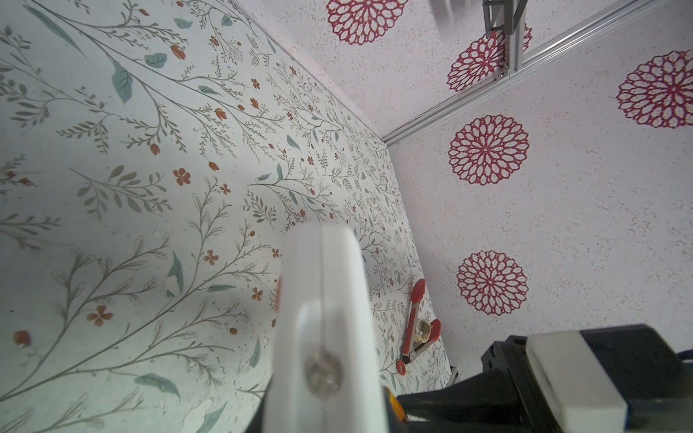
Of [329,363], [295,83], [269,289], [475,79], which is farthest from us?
[475,79]

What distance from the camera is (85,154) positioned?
0.18 meters

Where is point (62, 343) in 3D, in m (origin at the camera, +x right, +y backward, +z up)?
(-0.159, -0.146, -0.074)

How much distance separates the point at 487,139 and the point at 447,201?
212 mm

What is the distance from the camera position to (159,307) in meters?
0.19

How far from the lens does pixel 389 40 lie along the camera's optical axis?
0.58 m

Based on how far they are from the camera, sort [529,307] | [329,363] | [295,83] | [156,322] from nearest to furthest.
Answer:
[329,363], [156,322], [295,83], [529,307]

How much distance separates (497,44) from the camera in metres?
0.65

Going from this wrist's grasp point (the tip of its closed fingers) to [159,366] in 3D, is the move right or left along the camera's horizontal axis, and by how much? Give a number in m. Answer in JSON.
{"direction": "left", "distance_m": 0.122}

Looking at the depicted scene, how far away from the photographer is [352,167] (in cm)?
57.9

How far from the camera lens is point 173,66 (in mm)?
271

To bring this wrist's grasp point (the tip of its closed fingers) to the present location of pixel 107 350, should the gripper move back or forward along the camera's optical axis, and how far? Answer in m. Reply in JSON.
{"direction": "forward", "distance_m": 0.067}

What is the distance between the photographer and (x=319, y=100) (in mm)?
549

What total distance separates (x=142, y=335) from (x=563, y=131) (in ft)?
3.12

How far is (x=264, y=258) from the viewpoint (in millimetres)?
288

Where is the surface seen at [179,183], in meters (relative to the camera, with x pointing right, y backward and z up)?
(-0.141, -0.235, 0.028)

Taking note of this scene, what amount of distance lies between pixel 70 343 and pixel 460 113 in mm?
977

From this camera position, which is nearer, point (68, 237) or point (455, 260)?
point (68, 237)

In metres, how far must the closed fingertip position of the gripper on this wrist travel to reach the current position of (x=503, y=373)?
0.16

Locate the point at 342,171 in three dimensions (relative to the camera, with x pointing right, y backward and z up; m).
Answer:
(0.036, -0.529, 0.088)

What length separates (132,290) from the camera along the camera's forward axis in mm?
181

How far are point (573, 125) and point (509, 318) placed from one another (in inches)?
20.14

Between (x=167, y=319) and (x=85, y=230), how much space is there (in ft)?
0.28

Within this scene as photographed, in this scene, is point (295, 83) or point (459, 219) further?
point (459, 219)

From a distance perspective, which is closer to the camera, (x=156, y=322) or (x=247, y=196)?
(x=156, y=322)

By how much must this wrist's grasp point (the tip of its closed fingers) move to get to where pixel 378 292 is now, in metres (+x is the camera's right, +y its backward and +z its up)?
(0.106, -0.390, -0.096)

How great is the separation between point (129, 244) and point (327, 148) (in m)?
0.38
